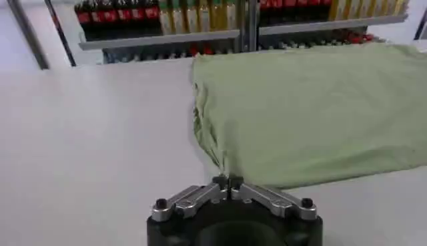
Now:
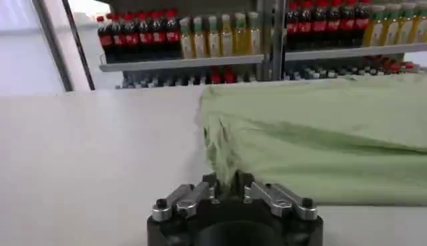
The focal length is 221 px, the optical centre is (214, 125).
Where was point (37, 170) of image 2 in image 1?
[62, 126]
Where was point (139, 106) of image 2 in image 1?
[132, 77]
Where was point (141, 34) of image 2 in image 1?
[120, 10]
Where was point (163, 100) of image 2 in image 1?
[152, 72]
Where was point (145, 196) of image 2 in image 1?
[151, 135]
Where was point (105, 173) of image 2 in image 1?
[117, 124]
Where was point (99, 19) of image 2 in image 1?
out of view
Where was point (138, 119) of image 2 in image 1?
[133, 87]
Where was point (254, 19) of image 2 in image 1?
out of view
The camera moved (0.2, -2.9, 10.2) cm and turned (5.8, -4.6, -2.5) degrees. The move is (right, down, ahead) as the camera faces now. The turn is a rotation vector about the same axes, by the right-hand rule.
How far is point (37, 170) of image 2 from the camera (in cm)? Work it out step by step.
In image 1: (62, 126)
Lens distortion: small
Corrected for the turn = (62, 126) rotated by (-5.8, 4.6, 2.5) degrees = (86, 142)
Parallax in x = 86 − 37 = 49 px
Pixels from centre = 86 − 214 = -128 px
Depth = (focal length × move right − pixels from centre × move ahead) ÷ parallax = (221 × 0.2 − (-128) × 10.2) ÷ 49 = (44.2 − (-1305.6)) ÷ 49 = 1349.8 ÷ 49 = 27.5 cm
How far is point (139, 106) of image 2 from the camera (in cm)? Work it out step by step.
In image 1: (132, 77)
Lens distortion: small
Corrected for the turn = (132, 77) rotated by (-5.8, 4.6, 2.5) degrees = (154, 98)
Parallax in x = 154 − 139 = 15 px
Pixels from centre = 154 − 214 = -60 px
Depth = (focal length × move right − pixels from centre × move ahead) ÷ parallax = (221 × 0.2 − (-60) × 10.2) ÷ 15 = (44.2 − (-612)) ÷ 15 = 656.2 ÷ 15 = 43.7 cm
